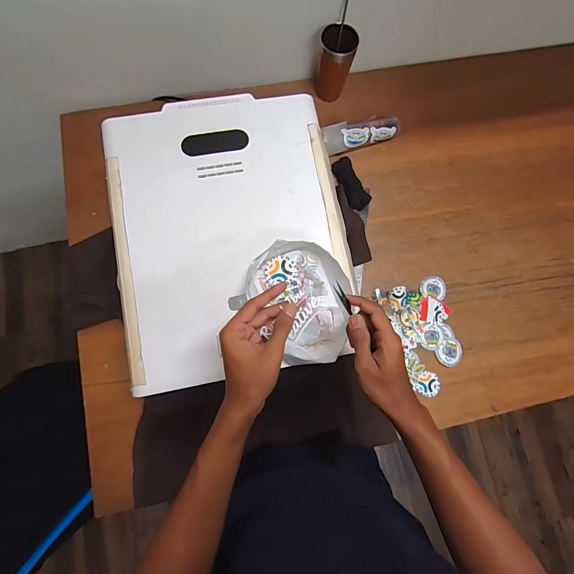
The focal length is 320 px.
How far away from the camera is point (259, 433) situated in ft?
2.305

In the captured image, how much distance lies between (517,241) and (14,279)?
191.6 centimetres

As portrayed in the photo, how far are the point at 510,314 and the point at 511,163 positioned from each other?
0.399 meters

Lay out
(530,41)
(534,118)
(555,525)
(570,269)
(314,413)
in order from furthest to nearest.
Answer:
1. (555,525)
2. (530,41)
3. (534,118)
4. (570,269)
5. (314,413)

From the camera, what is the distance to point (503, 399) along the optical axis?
2.340ft

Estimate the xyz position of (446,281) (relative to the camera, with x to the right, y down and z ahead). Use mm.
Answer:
(371, -13, 754)

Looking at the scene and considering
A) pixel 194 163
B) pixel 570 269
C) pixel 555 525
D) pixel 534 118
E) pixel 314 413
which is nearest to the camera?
pixel 194 163

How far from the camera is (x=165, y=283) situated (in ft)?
1.829

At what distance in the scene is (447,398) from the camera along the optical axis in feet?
2.298

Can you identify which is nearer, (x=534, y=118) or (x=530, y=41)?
(x=534, y=118)

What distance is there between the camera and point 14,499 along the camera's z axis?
2.789 ft

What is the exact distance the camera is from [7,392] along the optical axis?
86.2cm

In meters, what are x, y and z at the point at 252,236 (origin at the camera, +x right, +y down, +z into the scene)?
(-0.062, -0.090, 0.578)

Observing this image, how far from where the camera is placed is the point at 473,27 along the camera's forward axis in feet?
3.340

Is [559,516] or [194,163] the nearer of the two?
[194,163]

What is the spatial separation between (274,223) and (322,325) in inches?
7.87

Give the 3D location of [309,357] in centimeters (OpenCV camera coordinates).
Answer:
(3.4, 10.8, 49.4)

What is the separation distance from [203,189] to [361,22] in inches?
36.91

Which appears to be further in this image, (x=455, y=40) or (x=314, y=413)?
(x=455, y=40)

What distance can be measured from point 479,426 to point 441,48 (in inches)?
59.08

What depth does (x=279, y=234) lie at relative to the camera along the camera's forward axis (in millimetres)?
578

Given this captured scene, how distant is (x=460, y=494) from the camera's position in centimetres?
36.6

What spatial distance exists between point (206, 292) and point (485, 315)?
62.5cm
